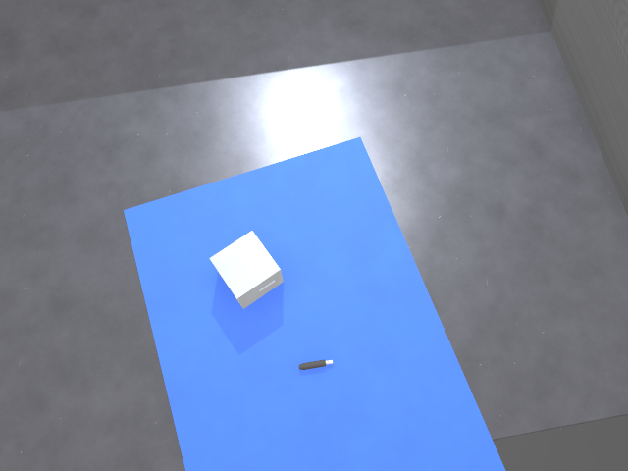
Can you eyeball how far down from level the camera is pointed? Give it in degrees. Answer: around 70°
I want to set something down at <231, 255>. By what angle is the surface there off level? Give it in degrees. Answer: around 0°
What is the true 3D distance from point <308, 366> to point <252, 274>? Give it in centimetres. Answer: around 15.7 cm
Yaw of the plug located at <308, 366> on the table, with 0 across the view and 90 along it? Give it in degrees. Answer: around 9°
